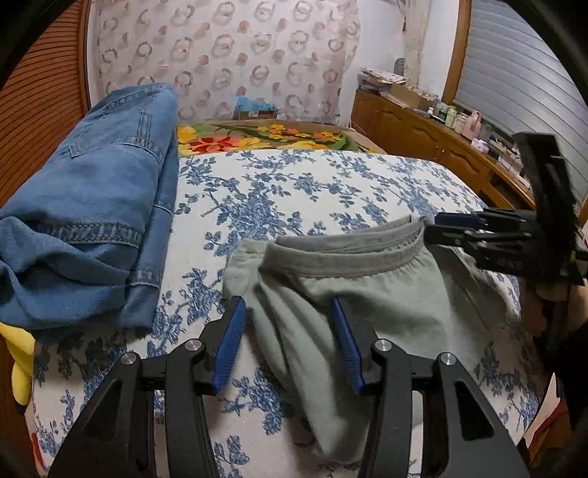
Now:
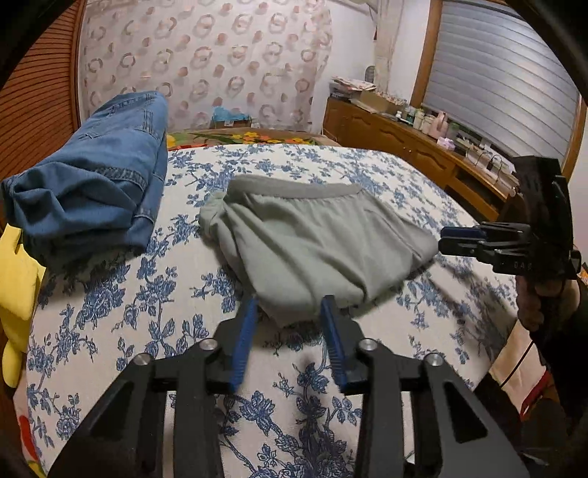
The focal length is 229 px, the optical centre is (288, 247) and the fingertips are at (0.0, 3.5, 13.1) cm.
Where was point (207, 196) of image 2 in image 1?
[232, 237]
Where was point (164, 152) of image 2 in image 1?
[173, 164]
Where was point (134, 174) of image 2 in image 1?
[119, 229]
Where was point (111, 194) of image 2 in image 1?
[86, 270]
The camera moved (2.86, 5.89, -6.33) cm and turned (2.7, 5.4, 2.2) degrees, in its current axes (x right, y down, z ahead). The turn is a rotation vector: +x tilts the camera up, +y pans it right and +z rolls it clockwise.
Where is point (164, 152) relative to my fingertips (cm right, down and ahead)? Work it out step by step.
Same point in image 1: (173, 164)
Lens distortion: too large to triangulate
Depth by eye ≈ 25.8 cm
Right of the camera ≈ -16.8 cm
Down from the camera ≈ -12.9 cm
Offset = (right, down, depth) - fingertips = (-16.8, -12.9, 25.8) - (0.0, 3.5, 13.1) = (-16.8, -16.4, 12.7) cm
Between the fingers? no
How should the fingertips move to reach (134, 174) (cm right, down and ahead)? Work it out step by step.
Same point in image 1: (119, 229)
Lens distortion: too large to triangulate
Depth by eye ≈ 15.1 cm
Right of the camera ≈ -12.8 cm
Down from the camera ≈ -6.0 cm
Offset = (right, down, depth) - fingertips = (-12.8, -6.0, 15.1) - (0.0, 3.5, 13.1) = (-12.8, -9.5, 2.0) cm
Between the fingers? no
